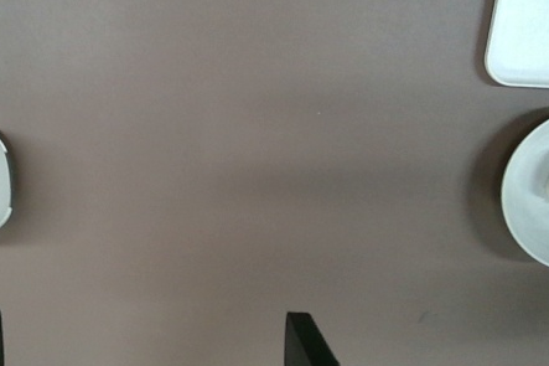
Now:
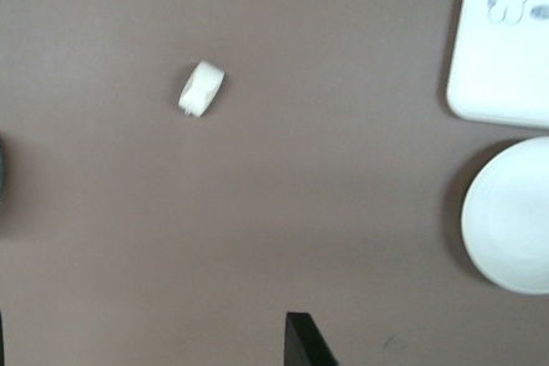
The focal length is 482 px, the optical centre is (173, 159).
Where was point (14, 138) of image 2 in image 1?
[22, 138]
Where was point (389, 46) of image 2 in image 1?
[423, 11]
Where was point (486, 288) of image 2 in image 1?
[523, 258]
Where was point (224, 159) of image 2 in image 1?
[249, 145]
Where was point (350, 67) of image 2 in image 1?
[380, 37]
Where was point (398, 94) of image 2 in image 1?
[433, 64]
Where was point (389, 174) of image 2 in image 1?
[424, 149]
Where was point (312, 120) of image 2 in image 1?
[342, 98]
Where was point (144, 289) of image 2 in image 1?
[172, 284]
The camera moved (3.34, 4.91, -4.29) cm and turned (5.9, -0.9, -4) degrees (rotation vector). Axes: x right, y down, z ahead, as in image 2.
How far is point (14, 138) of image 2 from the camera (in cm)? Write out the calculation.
Match in image 1: (22, 138)
Lens distortion: small
Without the rotation = (22, 138) rotated by (-5.9, 0.9, 4) degrees = (30, 177)
Shift in y = 177 − 138 = 39 px
Pixels from centre = 177 − 159 = 18 px
Depth = (focal length × move down − pixels from centre × move ahead) ÷ shift = (482 × 4.91 − 18 × (-4.29)) ÷ 39 = (2366.62 − (-77.22)) ÷ 39 = 2443.84 ÷ 39 = 62.7 cm
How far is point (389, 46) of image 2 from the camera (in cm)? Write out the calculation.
Match in image 1: (423, 11)
Lens distortion: small
Without the rotation = (423, 11) rotated by (-5.9, 0.9, 4) degrees = (434, 80)
Shift in x = 434 − 389 = 45 px
Pixels from centre = 434 − 173 = 261 px
Depth = (focal length × move right − pixels from centre × move ahead) ÷ shift = (482 × 3.34 − 261 × (-4.29)) ÷ 45 = (1609.88 − (-1119.69)) ÷ 45 = 2729.57 ÷ 45 = 60.7 cm
